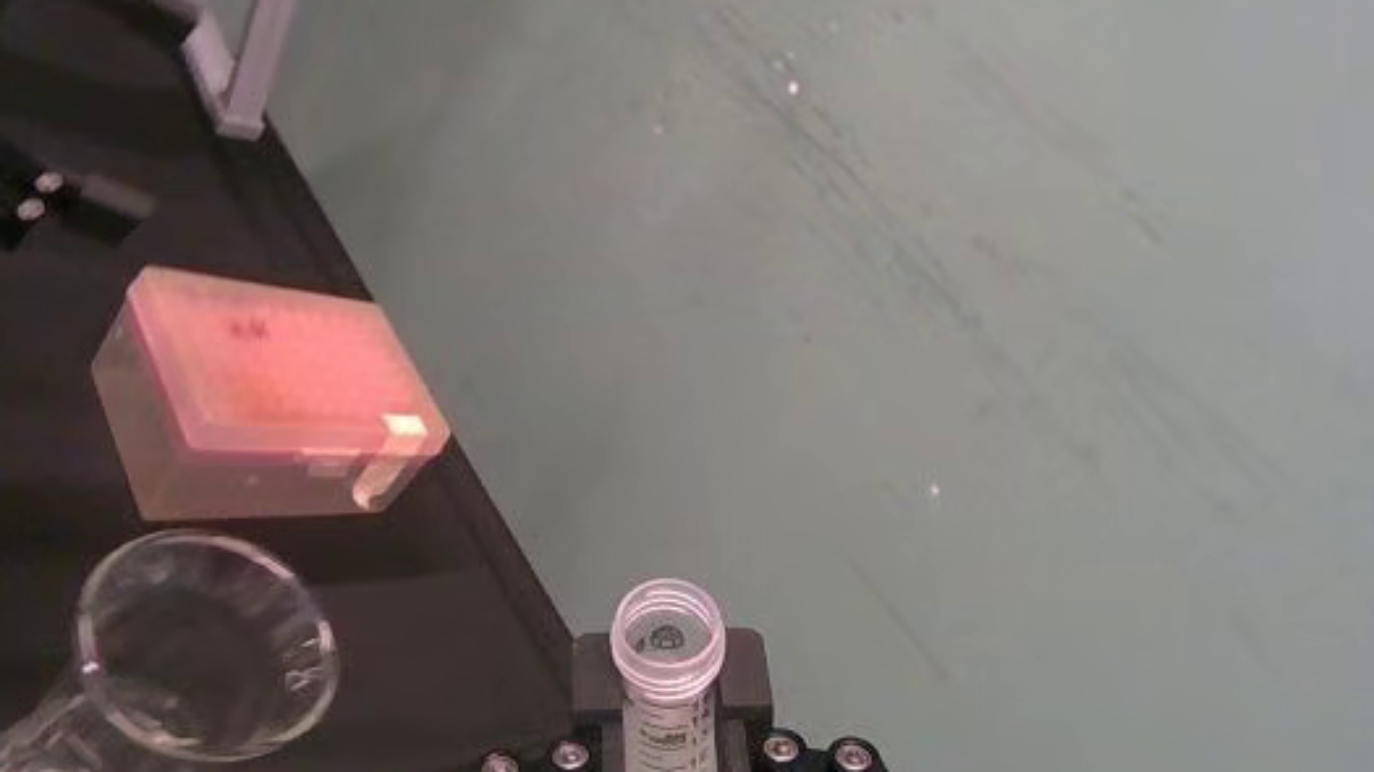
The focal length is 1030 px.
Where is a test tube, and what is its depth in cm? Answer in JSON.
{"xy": [668, 626], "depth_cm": 14.8}
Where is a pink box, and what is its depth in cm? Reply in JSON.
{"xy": [255, 404], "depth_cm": 37.6}
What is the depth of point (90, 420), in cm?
39.2
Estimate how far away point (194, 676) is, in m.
0.192
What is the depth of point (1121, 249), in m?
0.679
